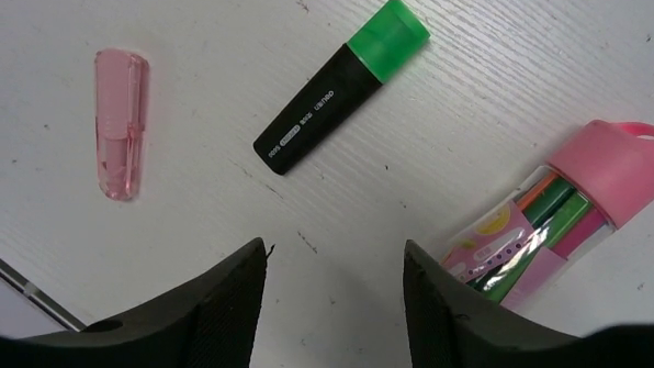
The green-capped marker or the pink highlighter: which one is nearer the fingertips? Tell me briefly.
Nearer: the green-capped marker

